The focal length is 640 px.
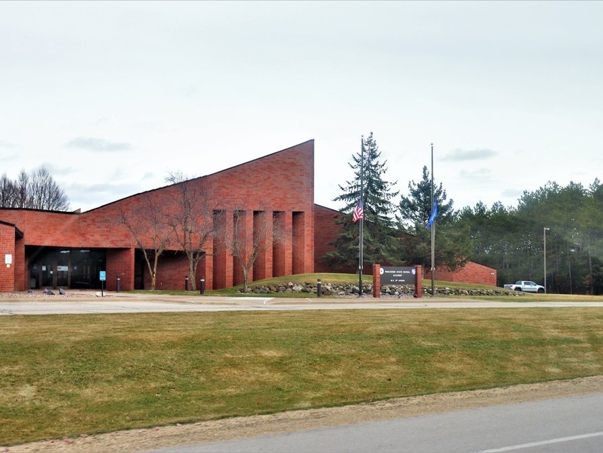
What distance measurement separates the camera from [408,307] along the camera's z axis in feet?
76.7

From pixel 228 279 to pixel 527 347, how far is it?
118ft

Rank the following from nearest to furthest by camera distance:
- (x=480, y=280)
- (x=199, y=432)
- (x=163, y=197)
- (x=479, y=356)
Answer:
1. (x=199, y=432)
2. (x=479, y=356)
3. (x=163, y=197)
4. (x=480, y=280)

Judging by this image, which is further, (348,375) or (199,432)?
(348,375)

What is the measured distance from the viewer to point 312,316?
16.9m

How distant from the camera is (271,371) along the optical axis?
11.1 meters

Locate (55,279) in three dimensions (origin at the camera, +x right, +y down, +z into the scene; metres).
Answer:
(-17.10, 3.67, 44.43)

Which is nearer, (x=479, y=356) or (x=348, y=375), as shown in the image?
(x=348, y=375)

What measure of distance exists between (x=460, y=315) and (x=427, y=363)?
6.31 metres

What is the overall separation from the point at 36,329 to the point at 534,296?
3687 cm

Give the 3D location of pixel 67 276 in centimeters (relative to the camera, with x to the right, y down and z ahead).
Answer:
(-1650, 354, 4511)

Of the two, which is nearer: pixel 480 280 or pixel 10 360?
pixel 10 360

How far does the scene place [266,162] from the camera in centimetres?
4908

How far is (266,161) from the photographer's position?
49048 millimetres

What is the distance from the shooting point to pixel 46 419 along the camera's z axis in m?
8.44

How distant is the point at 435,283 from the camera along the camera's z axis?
155 feet

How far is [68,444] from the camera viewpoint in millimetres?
7579

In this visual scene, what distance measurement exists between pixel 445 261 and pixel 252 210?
22.4 meters

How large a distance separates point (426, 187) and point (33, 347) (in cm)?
6547

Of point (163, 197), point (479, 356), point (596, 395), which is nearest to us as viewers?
point (596, 395)

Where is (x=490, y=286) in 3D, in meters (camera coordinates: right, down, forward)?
(15.43, 4.94, 51.77)

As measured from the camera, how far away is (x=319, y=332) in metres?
14.1

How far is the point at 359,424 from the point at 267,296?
26.6 m
